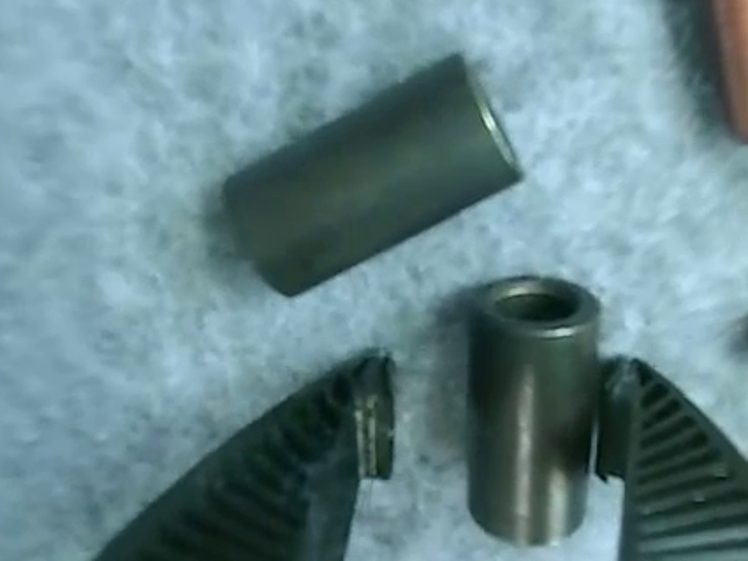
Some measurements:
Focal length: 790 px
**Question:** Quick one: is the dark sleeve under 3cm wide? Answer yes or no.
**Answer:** yes

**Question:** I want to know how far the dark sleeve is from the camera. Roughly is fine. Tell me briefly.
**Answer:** Depth: 10cm.

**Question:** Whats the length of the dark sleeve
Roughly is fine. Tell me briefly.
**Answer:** 4cm end to end.

